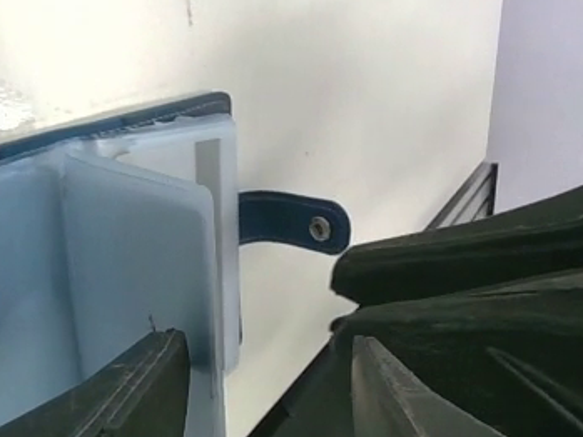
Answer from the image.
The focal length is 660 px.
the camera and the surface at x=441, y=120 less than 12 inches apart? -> No
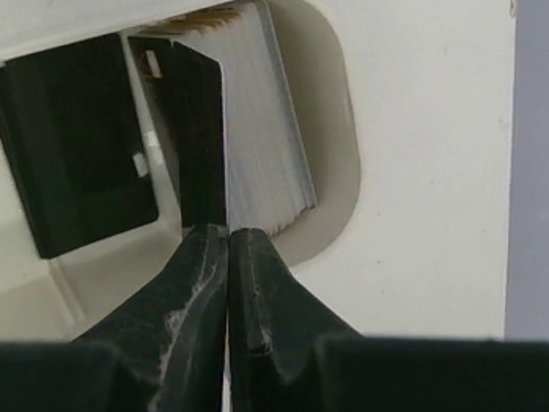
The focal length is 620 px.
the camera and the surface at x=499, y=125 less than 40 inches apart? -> Yes
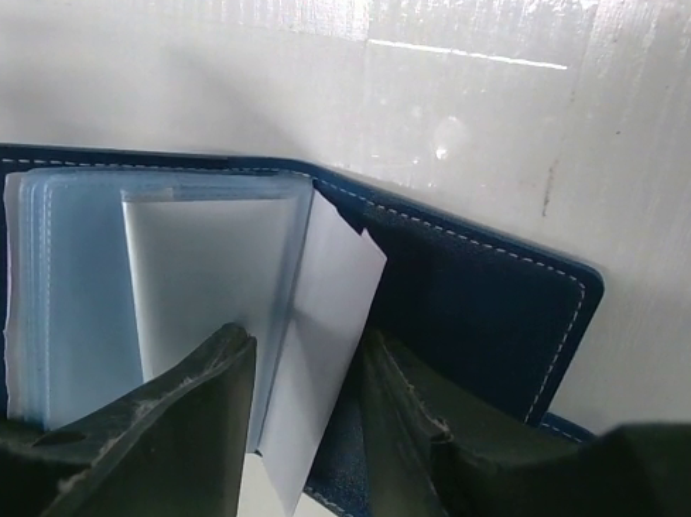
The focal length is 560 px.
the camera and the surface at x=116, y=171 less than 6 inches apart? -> Yes
